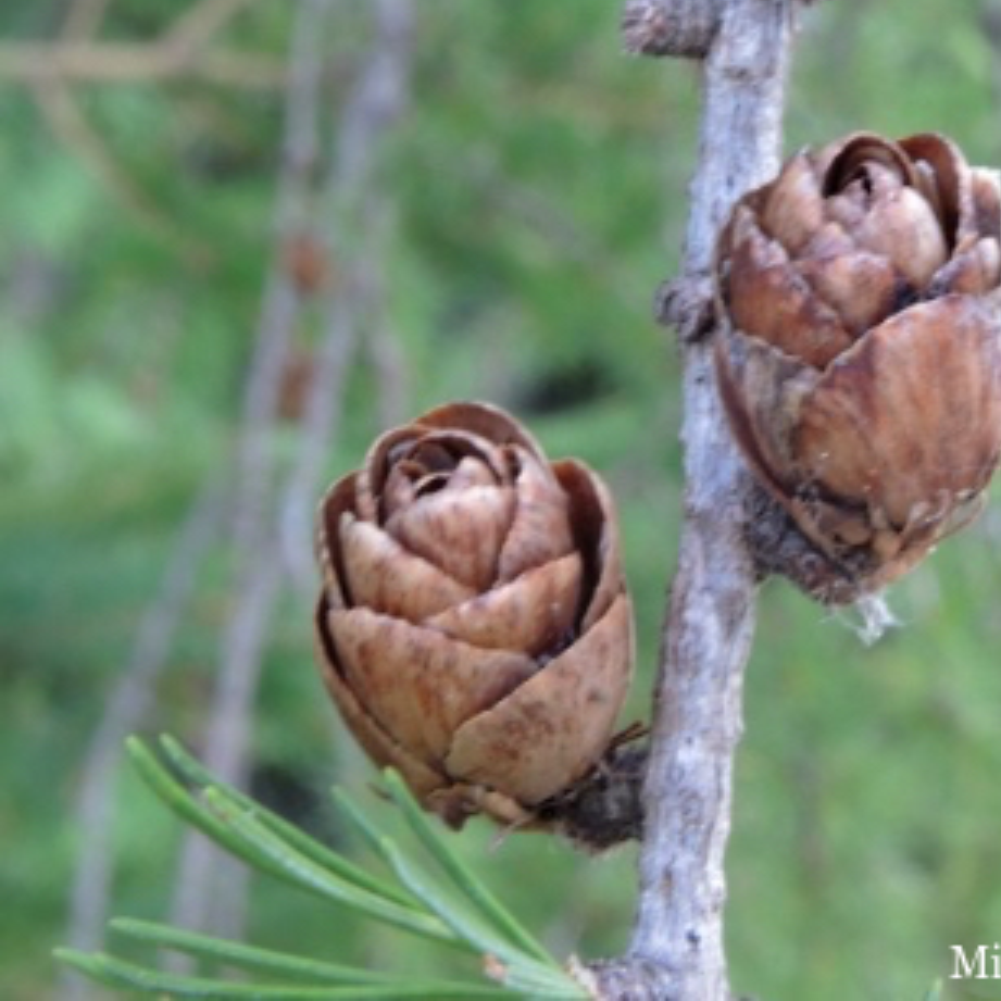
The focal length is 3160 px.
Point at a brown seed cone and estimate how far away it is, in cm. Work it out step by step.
Pixel: (872, 347)
Endpoints: (855, 598), (881, 138)
Size in pixels = sqrt((881 - 855)**2 + (598 - 138)**2) = 461 px
True size ~ 1.7 cm
Depth = focal length * true size / size in pixels = 3160 * 1.7 / 461 = 11.7 cm
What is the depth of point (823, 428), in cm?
11.6
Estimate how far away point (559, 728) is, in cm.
12.1
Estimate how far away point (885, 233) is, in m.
0.117
